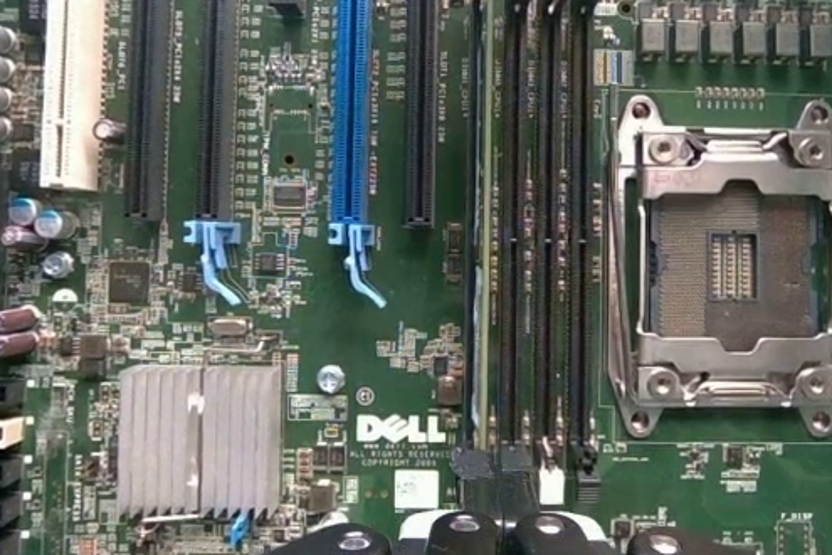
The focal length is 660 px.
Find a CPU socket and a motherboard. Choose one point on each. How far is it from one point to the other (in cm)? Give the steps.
CPU socket: pixel (737, 291), depth ≈ 20.2 cm
Motherboard: pixel (422, 142), depth ≈ 19.9 cm
Offset across the image ≈ 10.6 cm
Depth offset = 20.2 − 19.9 = 0.3 cm
Distance = √(offset across the image² + depth offset²) = √(10.6² + 0.3²) = 10.6 cm
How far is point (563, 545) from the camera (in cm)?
9.3
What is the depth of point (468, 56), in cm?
20.5
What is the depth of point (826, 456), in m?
0.202
